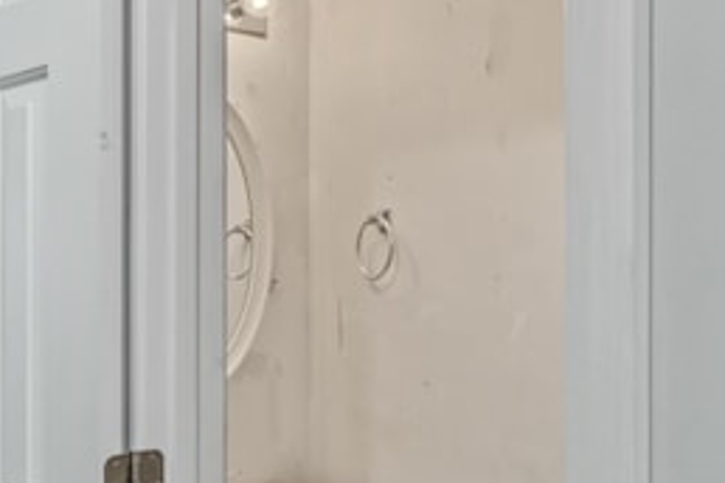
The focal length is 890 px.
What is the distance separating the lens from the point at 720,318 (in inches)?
23.1

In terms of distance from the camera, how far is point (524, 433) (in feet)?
6.16

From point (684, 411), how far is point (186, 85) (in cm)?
80

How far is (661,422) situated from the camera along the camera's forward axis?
1.99 ft

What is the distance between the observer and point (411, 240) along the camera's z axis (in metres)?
2.11

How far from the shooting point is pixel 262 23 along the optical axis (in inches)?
88.7

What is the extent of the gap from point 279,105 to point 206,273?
1.17 m

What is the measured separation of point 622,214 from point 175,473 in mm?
752

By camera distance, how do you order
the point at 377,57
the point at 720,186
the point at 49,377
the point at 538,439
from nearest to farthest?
the point at 720,186 < the point at 49,377 < the point at 538,439 < the point at 377,57

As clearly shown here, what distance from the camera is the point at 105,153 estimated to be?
3.55ft

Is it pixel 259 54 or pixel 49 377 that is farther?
pixel 259 54

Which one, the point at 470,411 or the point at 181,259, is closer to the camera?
the point at 181,259

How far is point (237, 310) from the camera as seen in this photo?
223 cm

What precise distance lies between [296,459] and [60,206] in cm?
137

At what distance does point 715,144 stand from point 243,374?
68.4 inches

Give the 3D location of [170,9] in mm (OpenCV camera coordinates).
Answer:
(-259, -308, 1167)

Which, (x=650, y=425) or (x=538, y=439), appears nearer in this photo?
(x=650, y=425)

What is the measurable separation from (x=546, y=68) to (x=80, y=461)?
1.23 meters

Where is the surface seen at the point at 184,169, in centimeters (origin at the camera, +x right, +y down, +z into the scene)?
(-24, -10, 118)

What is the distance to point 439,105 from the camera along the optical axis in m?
2.06

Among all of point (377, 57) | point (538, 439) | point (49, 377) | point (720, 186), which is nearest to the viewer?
point (720, 186)

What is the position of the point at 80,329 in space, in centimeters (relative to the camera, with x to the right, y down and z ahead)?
(-36, 11, 109)

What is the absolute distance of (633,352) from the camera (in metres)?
0.62
